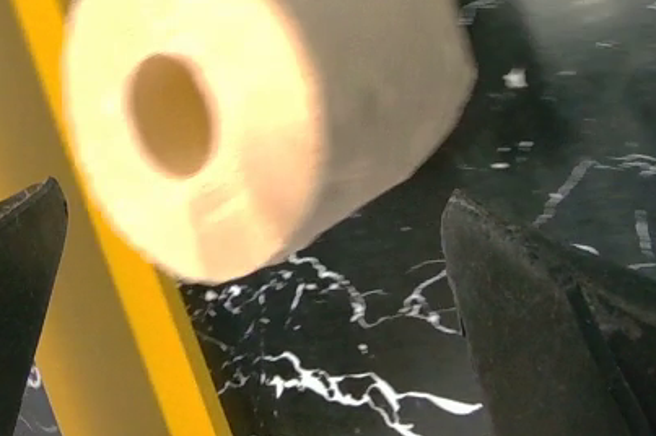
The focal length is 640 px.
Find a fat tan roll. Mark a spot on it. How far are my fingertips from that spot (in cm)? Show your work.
Where the fingertips would meet: pixel (250, 205), depth ≈ 14.9 cm
Fat tan roll: pixel (264, 72), depth ≈ 16.9 cm
Ahead = object depth - fingertip depth = 16.9 - 14.9 = 2.0 cm
Right of the fingertips ≈ 0.3 cm
Down from the fingertips ≈ -3.3 cm
Total distance = sqrt(ahead^2 + right^2 + down^2) = sqrt(2.0^2 + 0.3^2 + (-3.3)^2) = 3.9 cm
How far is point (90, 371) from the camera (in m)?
0.459
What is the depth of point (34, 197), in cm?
13.5
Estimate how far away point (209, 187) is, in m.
0.194
